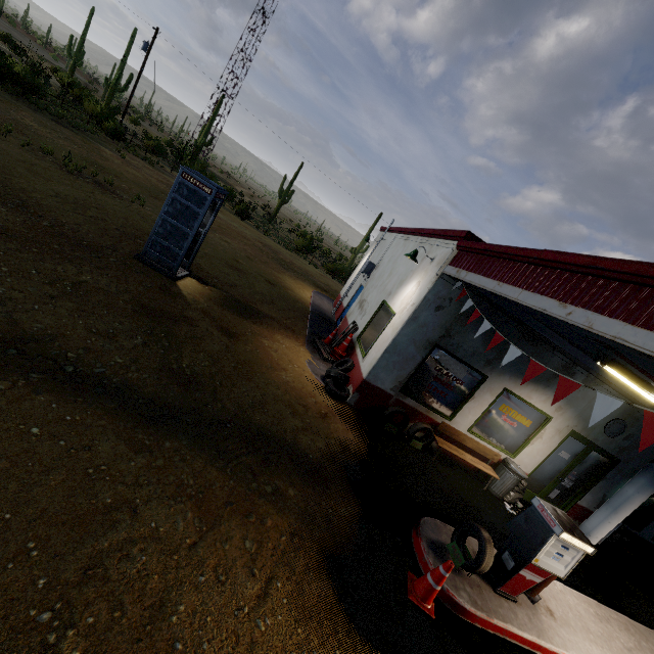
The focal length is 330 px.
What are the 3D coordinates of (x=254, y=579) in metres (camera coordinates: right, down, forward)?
(-0.76, 2.66, 3.45)

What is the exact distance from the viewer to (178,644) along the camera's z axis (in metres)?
2.68

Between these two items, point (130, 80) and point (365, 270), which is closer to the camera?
point (365, 270)

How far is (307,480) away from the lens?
519 centimetres

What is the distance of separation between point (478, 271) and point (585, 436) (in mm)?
6594

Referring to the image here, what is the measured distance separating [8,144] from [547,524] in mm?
17129

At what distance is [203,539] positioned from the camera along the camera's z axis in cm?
349

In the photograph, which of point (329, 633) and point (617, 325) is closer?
point (617, 325)

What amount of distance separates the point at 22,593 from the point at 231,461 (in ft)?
7.75

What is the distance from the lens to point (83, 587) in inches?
104

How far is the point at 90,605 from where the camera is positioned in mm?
2574

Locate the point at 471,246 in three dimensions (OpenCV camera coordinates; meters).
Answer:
(2.98, -1.65, 6.73)

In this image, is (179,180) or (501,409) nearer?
(179,180)

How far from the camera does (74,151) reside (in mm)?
14805

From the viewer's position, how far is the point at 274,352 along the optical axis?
8.63 m

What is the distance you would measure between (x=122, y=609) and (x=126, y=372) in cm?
309

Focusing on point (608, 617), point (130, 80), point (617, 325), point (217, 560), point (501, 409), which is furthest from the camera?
point (130, 80)

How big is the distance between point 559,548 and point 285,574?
160 inches

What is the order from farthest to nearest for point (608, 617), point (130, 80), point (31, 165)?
point (130, 80)
point (31, 165)
point (608, 617)

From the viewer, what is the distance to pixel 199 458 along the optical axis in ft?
14.2

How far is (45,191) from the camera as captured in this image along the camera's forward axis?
8992 mm

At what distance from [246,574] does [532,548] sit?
4205 mm

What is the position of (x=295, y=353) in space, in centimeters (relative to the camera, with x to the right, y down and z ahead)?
(-90, 75, 941)
